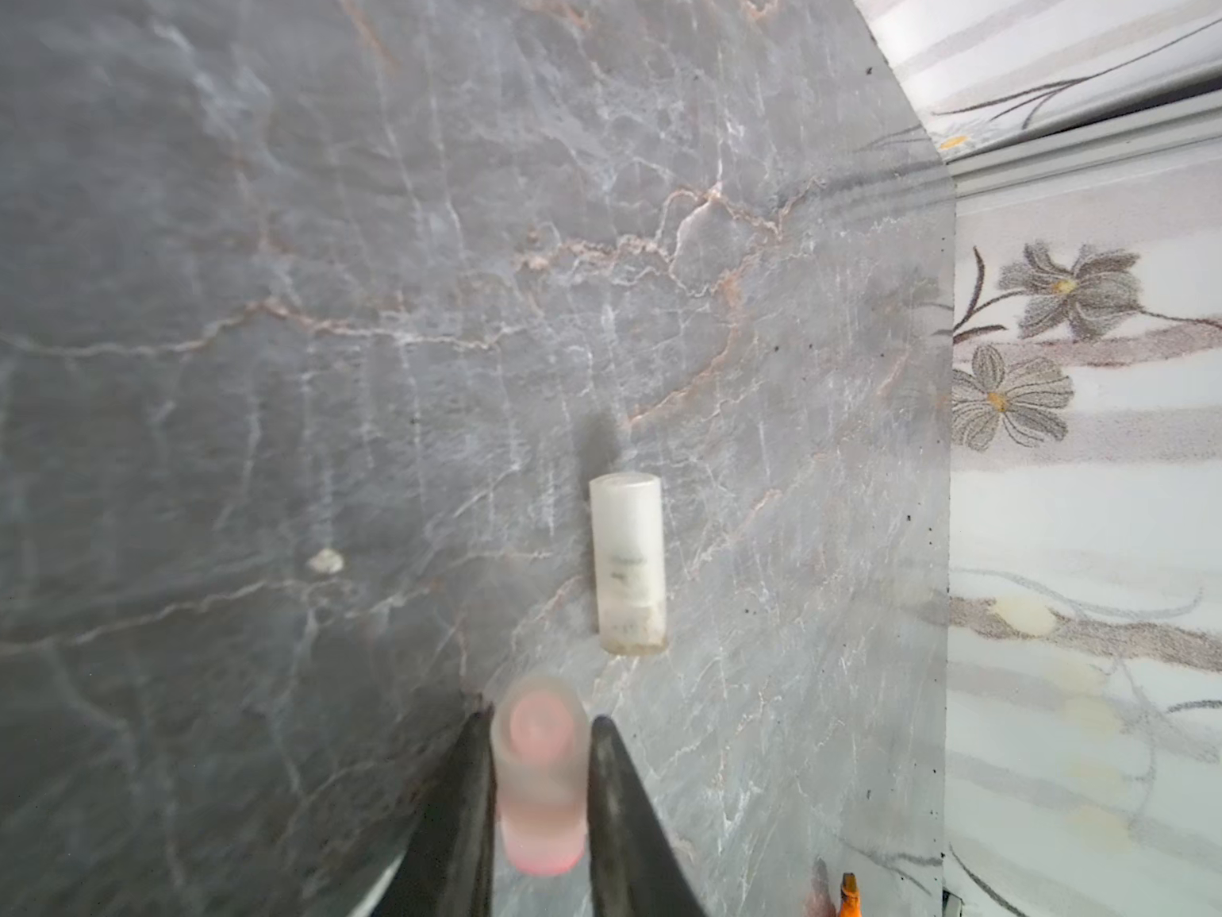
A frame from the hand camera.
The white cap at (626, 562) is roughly 1.5 centimeters across.
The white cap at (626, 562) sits 11.3 centimeters from the camera.
